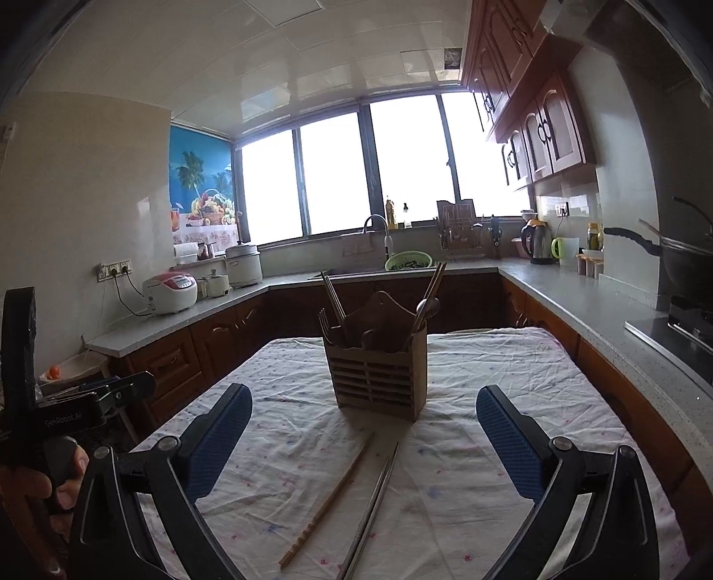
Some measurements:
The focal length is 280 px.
[INFO] point (327, 347) distance to camera: 17 inches
[INFO] line length point (327, 347) to point (261, 100): 90 inches
[INFO] nearer of point (261, 100) and point (413, 316): Point (413, 316)
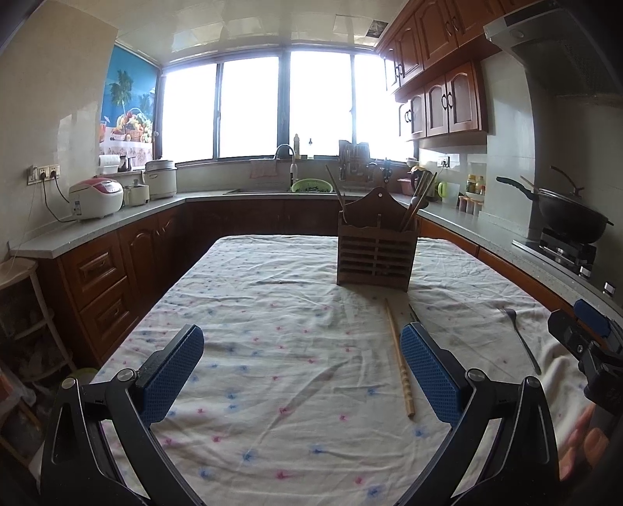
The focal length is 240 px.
[INFO] point (489, 187) distance to camera: 35 inches
[INFO] line length point (489, 187) to point (337, 128): 62 inches
[INFO] nearer of point (337, 128) and point (221, 445): Point (221, 445)
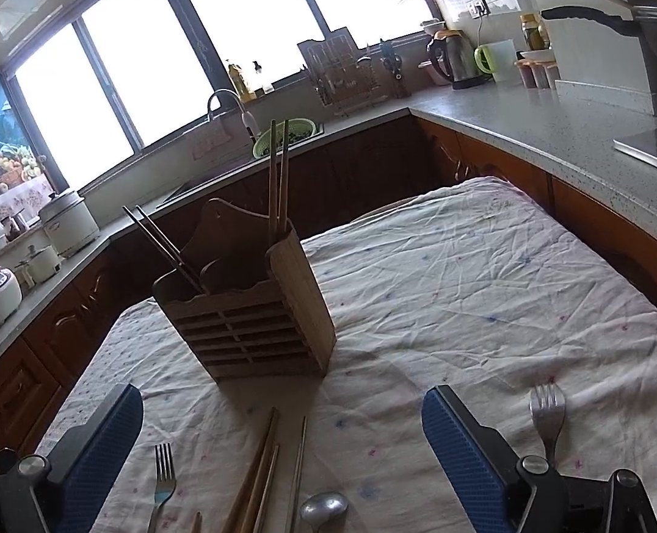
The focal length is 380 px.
[INFO] point (328, 497) distance to camera: 9 inches
[INFO] line length point (115, 366) to point (506, 269): 23 inches
[INFO] nearer of point (19, 432) and point (506, 269): Point (506, 269)
